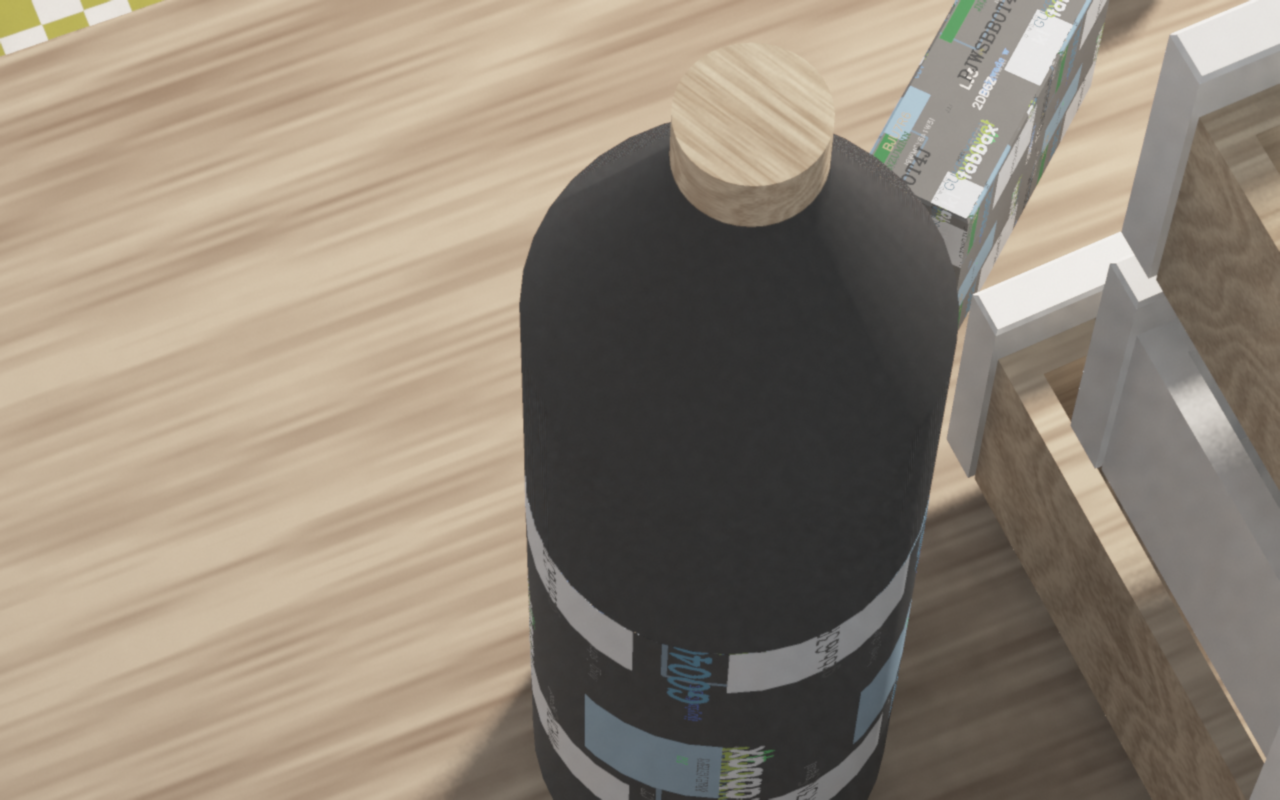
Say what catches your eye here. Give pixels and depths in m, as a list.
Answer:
- box (990, 119): 1.052 m

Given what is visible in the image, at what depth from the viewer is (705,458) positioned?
827mm

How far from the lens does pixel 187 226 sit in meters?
1.12

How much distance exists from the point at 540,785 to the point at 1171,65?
31.2cm

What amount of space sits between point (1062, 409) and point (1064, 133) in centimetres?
14.2

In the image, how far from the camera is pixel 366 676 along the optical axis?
3.499 feet

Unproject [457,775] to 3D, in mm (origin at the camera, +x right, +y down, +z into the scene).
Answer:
(-45, 93, 1055)

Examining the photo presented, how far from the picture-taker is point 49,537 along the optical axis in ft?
3.55

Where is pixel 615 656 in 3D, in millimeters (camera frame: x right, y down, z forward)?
(-5, 56, 924)

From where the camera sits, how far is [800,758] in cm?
97.2

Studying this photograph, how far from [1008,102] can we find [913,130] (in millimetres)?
25

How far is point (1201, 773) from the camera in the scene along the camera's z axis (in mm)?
995

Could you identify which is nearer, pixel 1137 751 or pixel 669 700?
pixel 669 700

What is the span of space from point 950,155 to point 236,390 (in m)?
0.20

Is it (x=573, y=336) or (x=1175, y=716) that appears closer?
(x=573, y=336)

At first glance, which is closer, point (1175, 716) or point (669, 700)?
point (669, 700)

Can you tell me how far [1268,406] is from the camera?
0.85 metres

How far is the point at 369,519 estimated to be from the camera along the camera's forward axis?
1.08 meters
